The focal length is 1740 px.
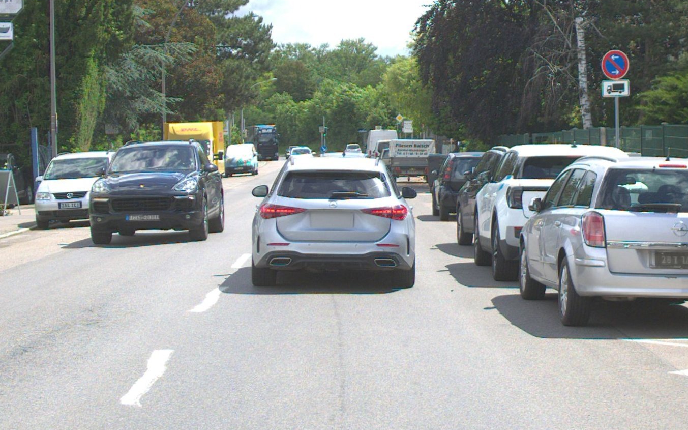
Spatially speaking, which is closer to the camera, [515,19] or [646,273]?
[646,273]

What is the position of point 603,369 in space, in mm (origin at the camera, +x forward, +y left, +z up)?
(12634, -1886, -1110)

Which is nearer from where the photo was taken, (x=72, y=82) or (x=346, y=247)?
(x=346, y=247)

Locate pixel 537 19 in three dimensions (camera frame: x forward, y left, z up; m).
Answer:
(67.08, -7.46, 7.50)

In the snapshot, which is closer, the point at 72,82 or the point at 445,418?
the point at 445,418

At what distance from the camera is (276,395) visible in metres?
11.0

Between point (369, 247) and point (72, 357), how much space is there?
5.67 m

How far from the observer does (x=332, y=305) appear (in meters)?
17.0

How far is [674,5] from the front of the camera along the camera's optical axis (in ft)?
198

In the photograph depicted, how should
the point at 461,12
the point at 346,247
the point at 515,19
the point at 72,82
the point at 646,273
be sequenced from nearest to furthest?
the point at 646,273 → the point at 346,247 → the point at 72,82 → the point at 515,19 → the point at 461,12

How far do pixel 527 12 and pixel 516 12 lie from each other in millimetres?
740

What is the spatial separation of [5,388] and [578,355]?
4.35 m

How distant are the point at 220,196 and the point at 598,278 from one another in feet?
51.9

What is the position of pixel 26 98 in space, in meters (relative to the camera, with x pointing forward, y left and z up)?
(55.93, 10.17, 3.70)

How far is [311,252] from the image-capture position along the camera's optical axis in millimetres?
17987

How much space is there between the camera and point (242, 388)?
11372 mm

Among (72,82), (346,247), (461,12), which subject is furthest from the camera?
(461,12)

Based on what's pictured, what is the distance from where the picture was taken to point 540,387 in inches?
453

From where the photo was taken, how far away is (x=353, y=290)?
18.7 metres

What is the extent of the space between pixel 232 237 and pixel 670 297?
15870 millimetres

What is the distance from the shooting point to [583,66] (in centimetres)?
5795

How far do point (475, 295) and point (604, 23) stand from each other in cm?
4133

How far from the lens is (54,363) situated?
1246 centimetres
